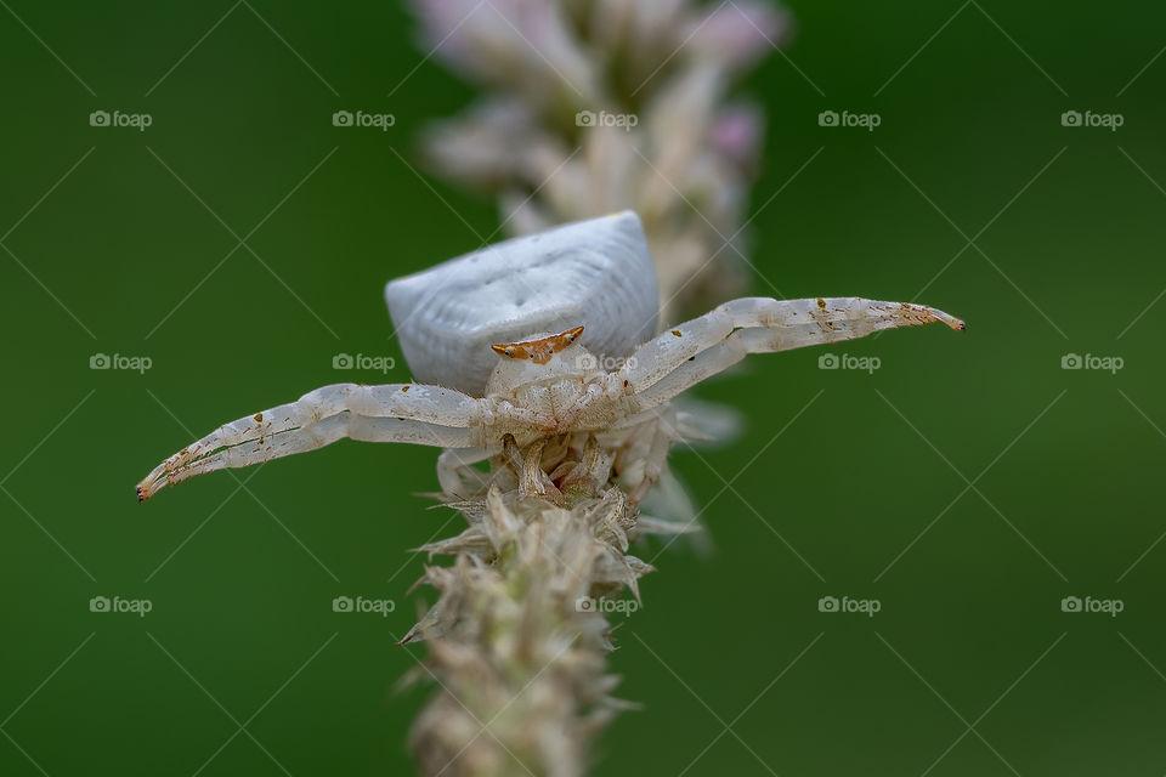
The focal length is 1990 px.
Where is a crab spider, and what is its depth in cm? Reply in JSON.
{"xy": [538, 389], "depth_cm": 5.2}
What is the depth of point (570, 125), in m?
0.069
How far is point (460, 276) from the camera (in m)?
0.054
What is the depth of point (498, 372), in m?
0.053
